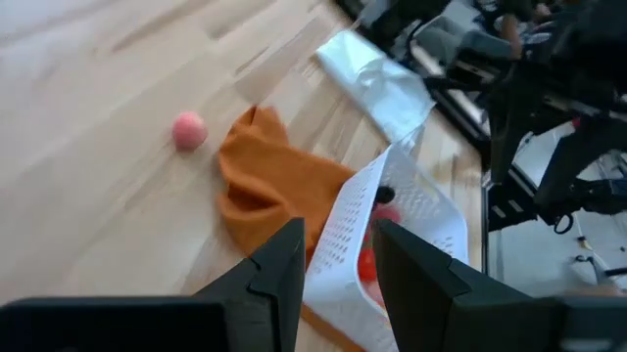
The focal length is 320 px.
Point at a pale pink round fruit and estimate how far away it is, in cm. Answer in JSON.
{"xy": [188, 128], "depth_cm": 29.4}
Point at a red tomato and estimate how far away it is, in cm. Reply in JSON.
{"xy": [366, 268], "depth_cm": 31.9}
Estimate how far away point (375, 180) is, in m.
0.320
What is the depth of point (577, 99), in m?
0.241
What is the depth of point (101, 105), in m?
0.280
